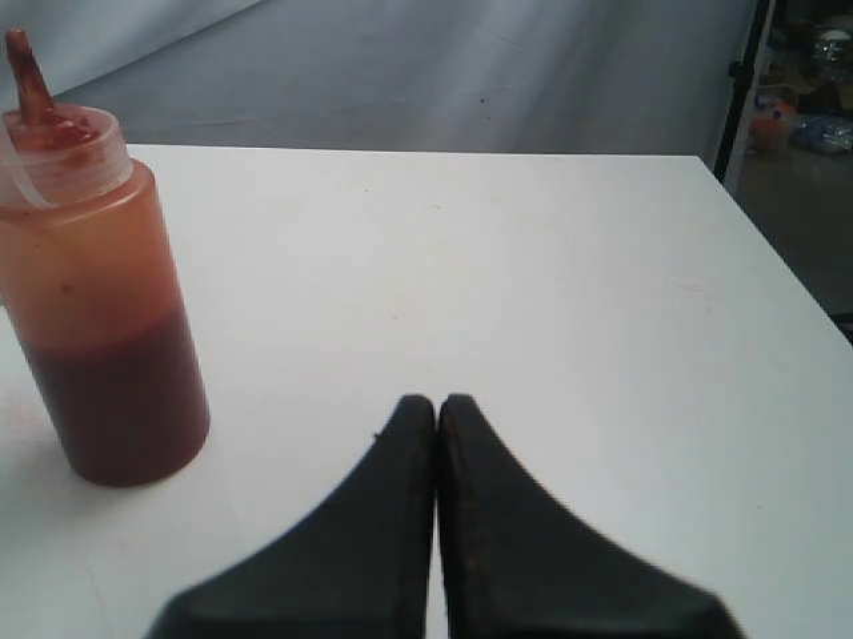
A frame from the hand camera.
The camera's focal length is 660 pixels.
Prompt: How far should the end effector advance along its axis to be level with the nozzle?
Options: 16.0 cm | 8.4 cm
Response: 16.0 cm

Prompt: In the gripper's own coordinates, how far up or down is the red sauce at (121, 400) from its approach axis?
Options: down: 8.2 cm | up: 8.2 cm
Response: down: 8.2 cm

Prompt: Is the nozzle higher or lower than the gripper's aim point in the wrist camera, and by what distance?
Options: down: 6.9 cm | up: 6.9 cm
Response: up: 6.9 cm

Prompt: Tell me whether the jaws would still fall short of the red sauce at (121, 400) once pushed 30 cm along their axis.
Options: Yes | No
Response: No

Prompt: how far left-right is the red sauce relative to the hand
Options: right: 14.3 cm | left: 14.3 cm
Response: left: 14.3 cm

